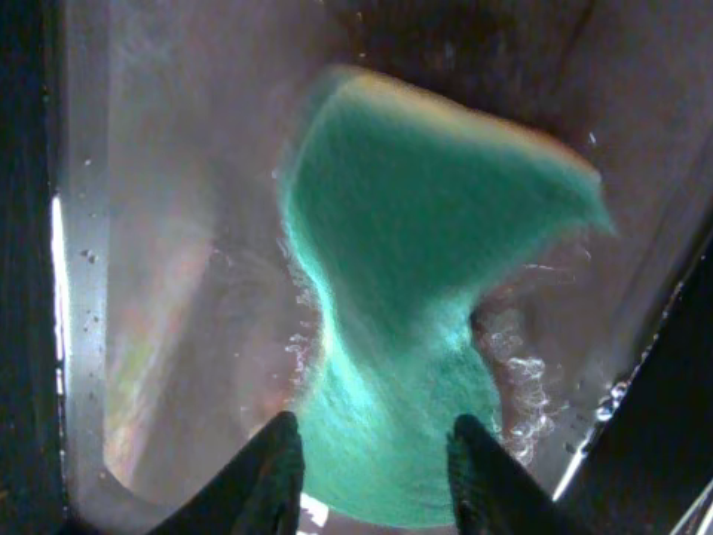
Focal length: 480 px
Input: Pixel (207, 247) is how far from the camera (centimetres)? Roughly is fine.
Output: About 14 centimetres.
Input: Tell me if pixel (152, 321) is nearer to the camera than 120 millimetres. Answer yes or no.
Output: No.
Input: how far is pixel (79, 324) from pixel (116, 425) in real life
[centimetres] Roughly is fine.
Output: About 4 centimetres.
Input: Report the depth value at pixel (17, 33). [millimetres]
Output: About 113 millimetres.
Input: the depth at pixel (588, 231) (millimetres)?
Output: About 124 millimetres.
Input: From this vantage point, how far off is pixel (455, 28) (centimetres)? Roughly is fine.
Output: About 11 centimetres.
